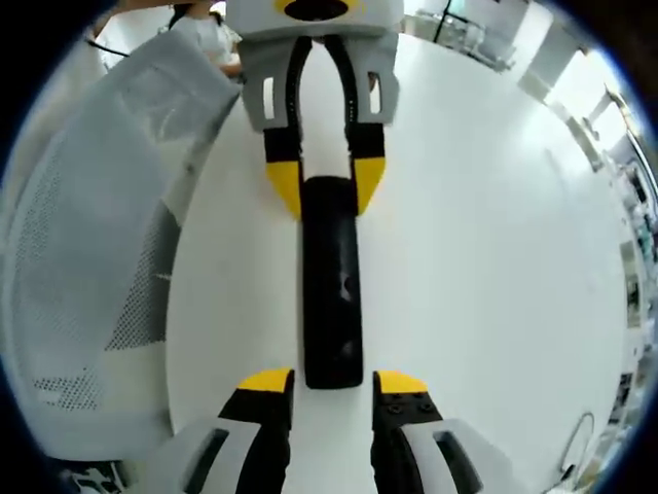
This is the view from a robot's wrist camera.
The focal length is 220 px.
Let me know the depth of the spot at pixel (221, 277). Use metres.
The depth is 0.148 m.
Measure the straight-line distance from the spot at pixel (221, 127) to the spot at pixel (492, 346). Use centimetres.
Straight line: 35.6 cm.
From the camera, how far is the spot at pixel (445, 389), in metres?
0.132 m or so.
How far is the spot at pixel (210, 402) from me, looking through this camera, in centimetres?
12.2 cm or so.
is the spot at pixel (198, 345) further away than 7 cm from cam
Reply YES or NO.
YES.
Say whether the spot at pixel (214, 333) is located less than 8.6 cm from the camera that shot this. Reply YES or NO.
NO.
